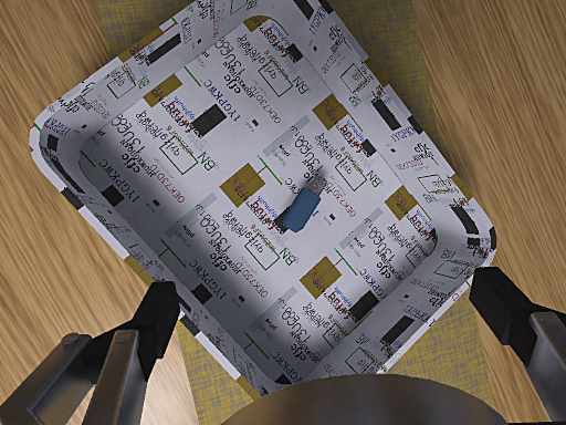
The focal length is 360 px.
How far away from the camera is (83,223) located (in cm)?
27.1

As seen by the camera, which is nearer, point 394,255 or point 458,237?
point 458,237

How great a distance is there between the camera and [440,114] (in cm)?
33.1

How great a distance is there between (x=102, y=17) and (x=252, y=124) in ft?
0.449

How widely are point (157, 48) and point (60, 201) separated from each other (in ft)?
0.442

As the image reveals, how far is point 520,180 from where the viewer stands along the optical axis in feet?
1.140

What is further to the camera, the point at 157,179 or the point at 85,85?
the point at 157,179

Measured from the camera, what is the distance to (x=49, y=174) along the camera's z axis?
0.205 m

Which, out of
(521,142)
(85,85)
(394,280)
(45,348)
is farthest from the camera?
(521,142)

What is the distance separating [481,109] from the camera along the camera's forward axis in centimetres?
34.0

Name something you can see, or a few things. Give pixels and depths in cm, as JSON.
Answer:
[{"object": "bin", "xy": [229, 173], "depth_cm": 28.9}, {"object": "plug", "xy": [304, 204], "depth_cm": 28.8}]

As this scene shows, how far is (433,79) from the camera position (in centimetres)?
33.0

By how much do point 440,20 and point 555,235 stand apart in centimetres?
23.4

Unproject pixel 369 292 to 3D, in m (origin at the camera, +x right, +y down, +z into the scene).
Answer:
(0.075, 0.069, 0.313)

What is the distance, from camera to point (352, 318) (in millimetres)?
309

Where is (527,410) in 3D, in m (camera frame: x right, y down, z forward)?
(0.235, 0.189, 0.348)

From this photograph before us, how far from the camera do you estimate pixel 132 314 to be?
0.278 m

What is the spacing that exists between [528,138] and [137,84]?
0.353 metres
